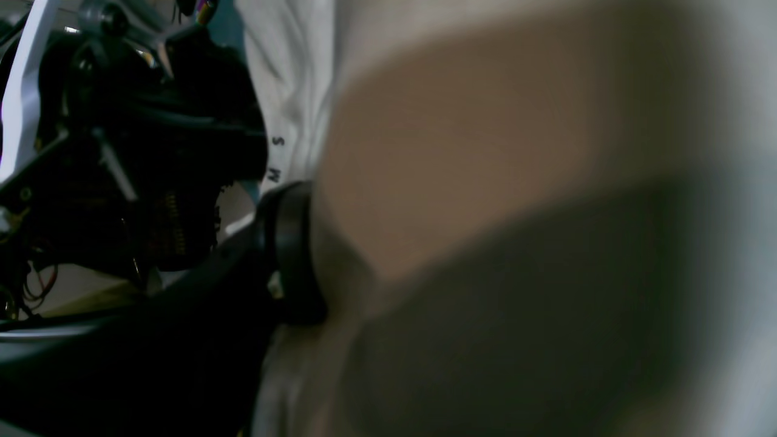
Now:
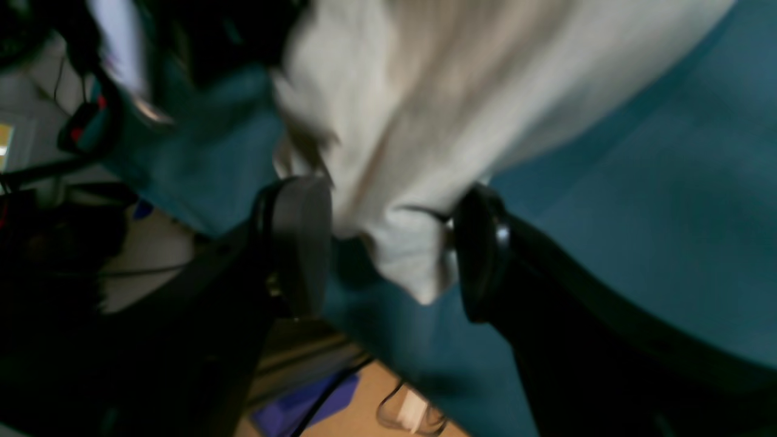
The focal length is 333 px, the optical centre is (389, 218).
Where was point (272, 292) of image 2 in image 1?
on the gripper
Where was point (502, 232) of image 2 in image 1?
moved
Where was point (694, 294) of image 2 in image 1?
out of view
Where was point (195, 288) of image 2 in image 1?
on the gripper
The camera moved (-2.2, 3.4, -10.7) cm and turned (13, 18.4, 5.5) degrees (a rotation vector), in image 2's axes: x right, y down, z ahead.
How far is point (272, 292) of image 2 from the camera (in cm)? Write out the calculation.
Match in image 1: it moves with the camera, so can't triangulate
Estimated depth: about 8.8 cm
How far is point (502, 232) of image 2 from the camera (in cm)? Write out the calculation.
Match in image 1: it moved, so can't triangulate
Estimated depth: about 8.0 cm
